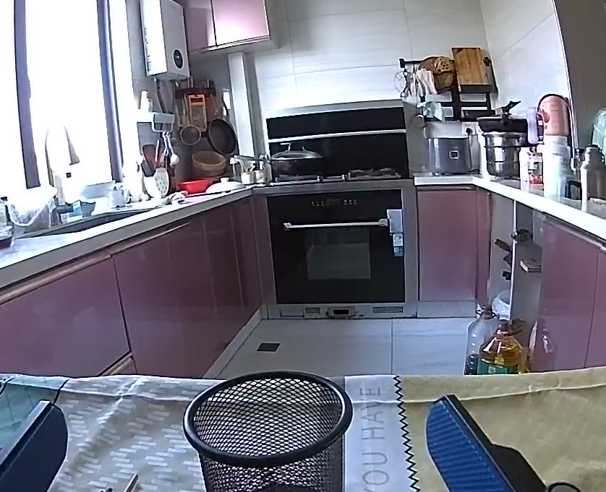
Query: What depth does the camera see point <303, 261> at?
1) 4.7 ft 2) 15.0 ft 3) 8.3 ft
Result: 3
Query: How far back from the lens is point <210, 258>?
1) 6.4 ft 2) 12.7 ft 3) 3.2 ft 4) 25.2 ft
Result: 1
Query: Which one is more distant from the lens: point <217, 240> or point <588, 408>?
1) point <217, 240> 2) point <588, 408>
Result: 1
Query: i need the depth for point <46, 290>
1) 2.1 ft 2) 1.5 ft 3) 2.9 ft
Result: 3
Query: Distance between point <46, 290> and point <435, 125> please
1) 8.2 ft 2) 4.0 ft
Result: 1
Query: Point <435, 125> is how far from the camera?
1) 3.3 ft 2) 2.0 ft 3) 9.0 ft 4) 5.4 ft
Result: 3
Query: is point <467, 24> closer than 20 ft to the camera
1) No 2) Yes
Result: 2
